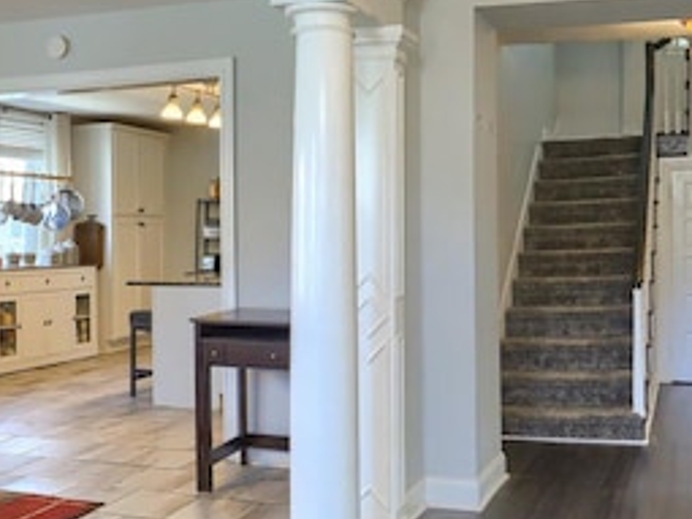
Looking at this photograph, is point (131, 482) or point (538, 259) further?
point (538, 259)

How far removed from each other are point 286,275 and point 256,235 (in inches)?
11.6

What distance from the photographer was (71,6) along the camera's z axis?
543 cm

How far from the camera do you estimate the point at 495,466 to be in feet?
15.4

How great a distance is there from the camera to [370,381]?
3956 millimetres

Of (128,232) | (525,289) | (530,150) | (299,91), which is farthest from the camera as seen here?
(128,232)

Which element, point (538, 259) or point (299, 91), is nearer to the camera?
point (299, 91)

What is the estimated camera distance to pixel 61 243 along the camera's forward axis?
1000cm

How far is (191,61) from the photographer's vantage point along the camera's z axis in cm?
532

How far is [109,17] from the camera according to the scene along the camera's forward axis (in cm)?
555

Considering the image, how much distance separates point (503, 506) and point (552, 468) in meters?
0.83

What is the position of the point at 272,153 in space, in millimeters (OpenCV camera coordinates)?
(-398, -598, 5133)

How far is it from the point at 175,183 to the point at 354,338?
8057mm

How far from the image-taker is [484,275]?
14.7 feet

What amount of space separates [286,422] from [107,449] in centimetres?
130

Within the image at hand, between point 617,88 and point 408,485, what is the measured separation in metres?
5.84

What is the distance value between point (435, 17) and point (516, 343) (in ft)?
9.25

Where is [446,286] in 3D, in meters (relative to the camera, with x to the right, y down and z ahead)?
(0.49, 0.13, 4.31)

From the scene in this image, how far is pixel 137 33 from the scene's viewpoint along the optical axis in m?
5.49

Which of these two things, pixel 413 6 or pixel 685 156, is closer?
pixel 413 6

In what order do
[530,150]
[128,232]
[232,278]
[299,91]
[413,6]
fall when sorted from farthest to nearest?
[128,232] → [530,150] → [232,278] → [413,6] → [299,91]

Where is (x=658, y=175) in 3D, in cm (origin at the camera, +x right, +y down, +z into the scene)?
(276, -74, 771)

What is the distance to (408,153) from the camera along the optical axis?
4238 mm
